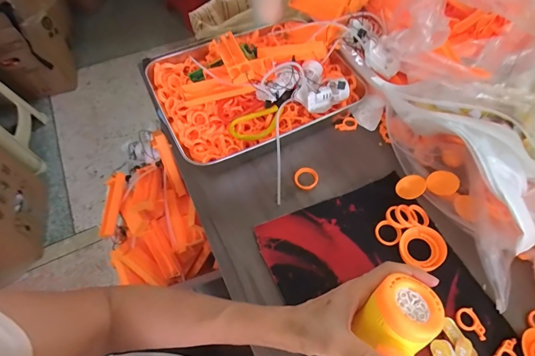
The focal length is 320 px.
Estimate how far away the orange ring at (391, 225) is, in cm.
43.9
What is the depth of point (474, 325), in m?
0.376
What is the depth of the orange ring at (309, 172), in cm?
48.5
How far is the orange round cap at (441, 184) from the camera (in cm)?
46.5
